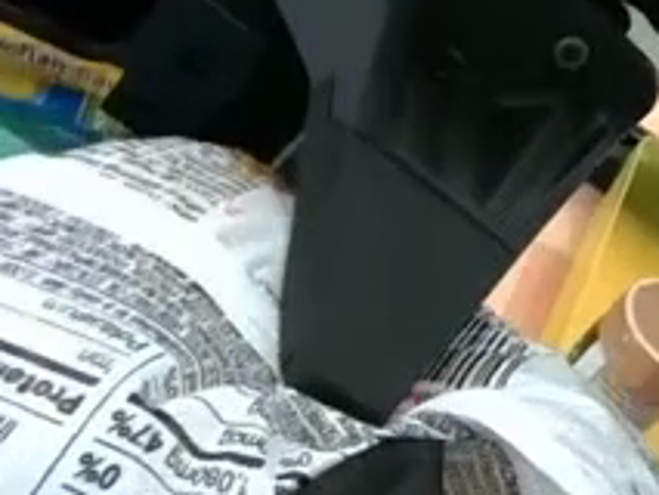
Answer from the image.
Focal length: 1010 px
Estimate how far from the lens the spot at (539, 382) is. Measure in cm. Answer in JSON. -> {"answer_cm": 12.1}
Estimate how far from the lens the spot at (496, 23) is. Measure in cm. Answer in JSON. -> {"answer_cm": 14.6}
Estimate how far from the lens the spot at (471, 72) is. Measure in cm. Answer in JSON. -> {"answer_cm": 14.6}
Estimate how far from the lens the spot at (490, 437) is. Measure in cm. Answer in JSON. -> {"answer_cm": 10.6}
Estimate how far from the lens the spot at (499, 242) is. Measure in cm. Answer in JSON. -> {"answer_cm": 12.9}
